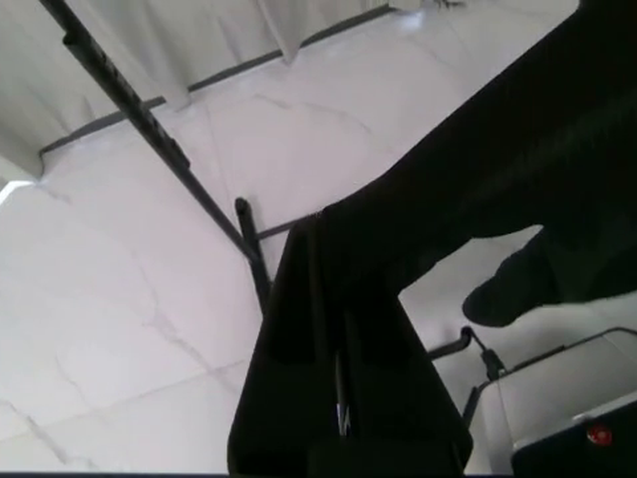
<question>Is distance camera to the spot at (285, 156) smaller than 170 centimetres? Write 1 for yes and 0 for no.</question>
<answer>1</answer>
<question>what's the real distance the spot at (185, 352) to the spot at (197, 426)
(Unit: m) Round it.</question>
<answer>around 0.18 metres</answer>
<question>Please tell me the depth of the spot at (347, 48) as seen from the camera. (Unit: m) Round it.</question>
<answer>around 1.40 metres</answer>
